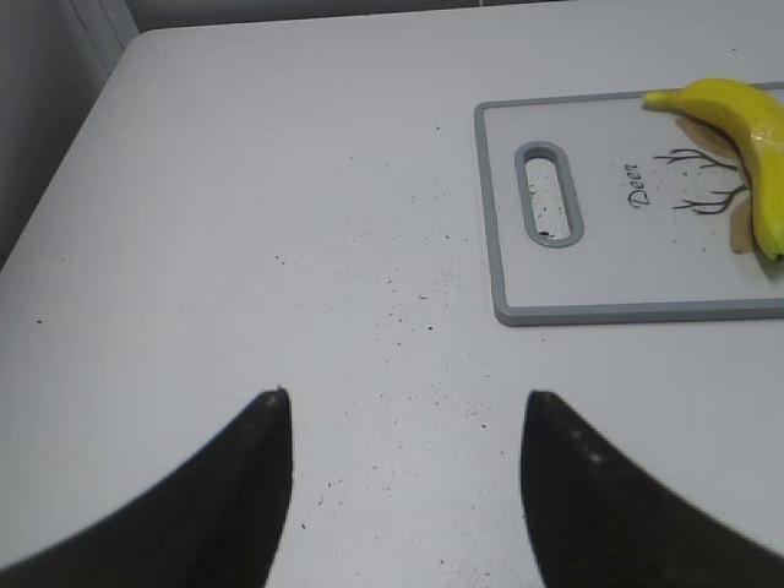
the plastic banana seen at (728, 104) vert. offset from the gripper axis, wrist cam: 0.034 metres up
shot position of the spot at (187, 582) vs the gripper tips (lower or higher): lower
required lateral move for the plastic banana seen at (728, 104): right
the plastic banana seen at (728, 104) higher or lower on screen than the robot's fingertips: higher
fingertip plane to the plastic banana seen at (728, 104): 0.365 metres
